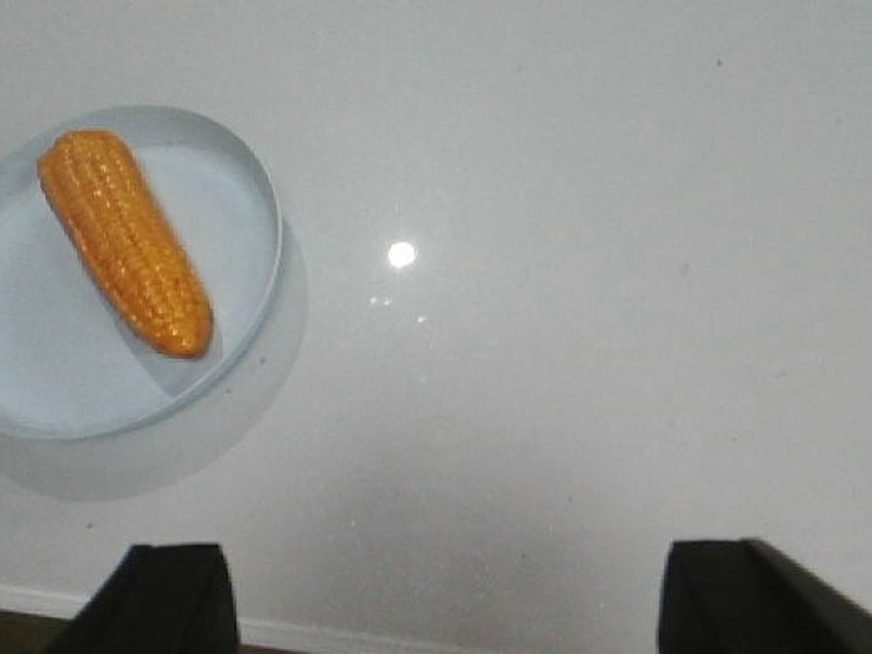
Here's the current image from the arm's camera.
How much jaw opening does the corn require (centimeters)? 4.0cm.
